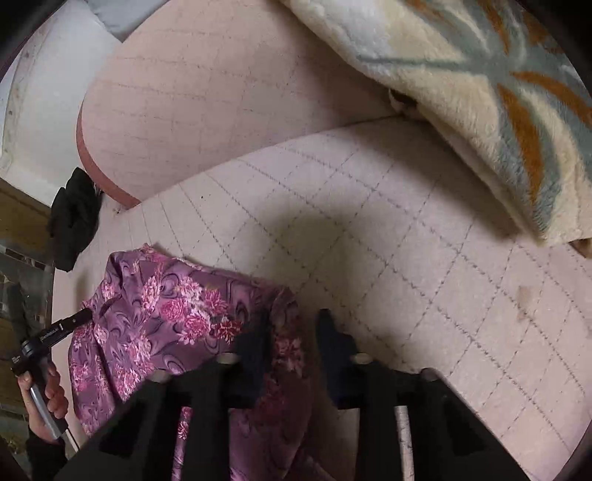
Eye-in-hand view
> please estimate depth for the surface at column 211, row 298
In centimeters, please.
15.4 cm
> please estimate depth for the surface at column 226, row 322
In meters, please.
0.144 m
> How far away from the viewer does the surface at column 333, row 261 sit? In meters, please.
0.147 m
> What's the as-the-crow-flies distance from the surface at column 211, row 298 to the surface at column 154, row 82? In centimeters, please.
22.4 cm
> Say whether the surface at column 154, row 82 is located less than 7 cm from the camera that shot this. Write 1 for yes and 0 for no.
0
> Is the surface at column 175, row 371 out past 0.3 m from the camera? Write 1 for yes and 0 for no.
0
